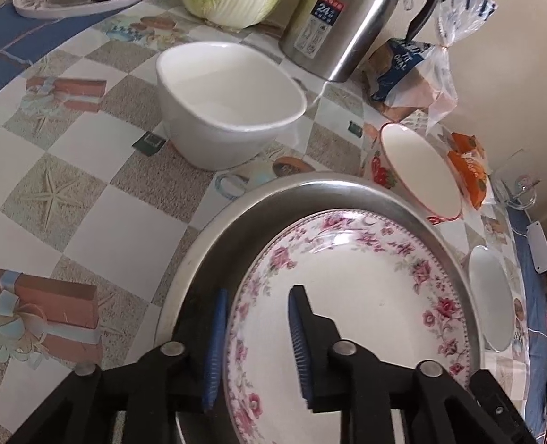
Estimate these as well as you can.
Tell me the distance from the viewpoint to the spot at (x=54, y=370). 11.3 cm.
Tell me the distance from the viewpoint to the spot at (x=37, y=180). 15.6 cm.
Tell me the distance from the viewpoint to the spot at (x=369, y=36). 33.2 cm.
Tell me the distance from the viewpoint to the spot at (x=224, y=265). 12.9 cm.
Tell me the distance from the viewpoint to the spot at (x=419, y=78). 32.1 cm.
